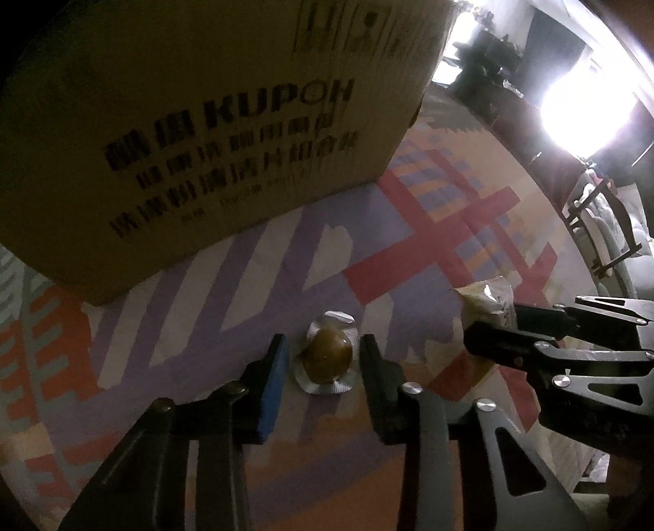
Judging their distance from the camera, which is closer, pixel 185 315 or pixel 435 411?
pixel 435 411

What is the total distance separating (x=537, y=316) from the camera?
0.105 m

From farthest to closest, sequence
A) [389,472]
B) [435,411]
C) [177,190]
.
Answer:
[389,472] → [177,190] → [435,411]

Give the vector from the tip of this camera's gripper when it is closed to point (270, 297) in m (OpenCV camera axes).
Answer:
(-0.030, -0.024, 0.008)

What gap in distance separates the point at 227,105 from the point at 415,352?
155 mm

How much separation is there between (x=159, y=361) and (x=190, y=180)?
0.097 meters

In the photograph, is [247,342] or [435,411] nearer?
[435,411]

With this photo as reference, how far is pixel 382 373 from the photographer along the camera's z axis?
0.088 m

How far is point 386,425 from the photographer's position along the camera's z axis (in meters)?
0.066

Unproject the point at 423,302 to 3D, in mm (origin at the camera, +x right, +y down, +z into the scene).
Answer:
(64, 16, 153)

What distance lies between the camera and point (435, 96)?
1.002 ft

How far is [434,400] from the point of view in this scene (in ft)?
0.227

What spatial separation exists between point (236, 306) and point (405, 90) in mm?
150

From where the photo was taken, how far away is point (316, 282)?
146mm

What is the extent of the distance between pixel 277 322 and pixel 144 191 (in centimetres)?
9.4

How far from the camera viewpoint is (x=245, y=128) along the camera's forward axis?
82 mm

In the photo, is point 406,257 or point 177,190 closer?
point 177,190

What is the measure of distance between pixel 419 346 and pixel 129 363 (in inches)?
6.87

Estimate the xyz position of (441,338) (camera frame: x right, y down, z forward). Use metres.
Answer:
(0.075, 0.039, 0.145)

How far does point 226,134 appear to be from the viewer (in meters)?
0.080

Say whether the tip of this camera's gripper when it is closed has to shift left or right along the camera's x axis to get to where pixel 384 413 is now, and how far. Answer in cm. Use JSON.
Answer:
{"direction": "right", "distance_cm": 1.9}

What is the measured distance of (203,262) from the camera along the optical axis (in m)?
0.139

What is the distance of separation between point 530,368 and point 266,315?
0.444ft

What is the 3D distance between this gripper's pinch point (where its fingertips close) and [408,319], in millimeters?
55

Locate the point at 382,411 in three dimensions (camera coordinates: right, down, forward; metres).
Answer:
(0.019, 0.043, 0.071)

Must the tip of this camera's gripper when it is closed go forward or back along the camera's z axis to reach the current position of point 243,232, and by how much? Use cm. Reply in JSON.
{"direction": "forward", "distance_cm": 2.0}

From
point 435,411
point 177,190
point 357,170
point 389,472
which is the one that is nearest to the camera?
point 435,411
